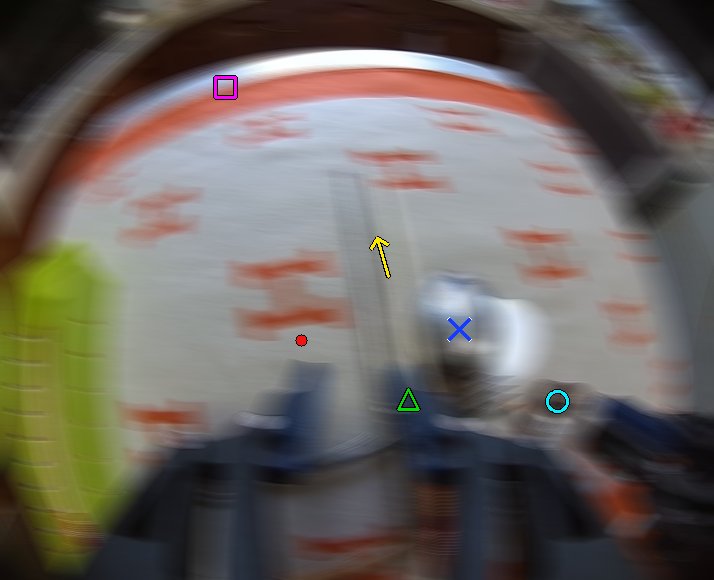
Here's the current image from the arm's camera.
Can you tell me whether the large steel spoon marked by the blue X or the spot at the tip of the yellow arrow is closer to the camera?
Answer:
The closer one is the large steel spoon marked by the blue X.
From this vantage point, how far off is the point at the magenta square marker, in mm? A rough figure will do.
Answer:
I'd estimate 210 millimeters.
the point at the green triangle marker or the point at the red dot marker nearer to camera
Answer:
The closer one is the point at the green triangle marker.
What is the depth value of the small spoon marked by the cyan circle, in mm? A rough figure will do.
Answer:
Somewhere near 111 millimeters.
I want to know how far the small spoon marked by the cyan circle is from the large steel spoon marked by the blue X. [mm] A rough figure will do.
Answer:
73 millimeters
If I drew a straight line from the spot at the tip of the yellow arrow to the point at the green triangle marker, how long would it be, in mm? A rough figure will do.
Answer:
They're about 92 millimeters apart.
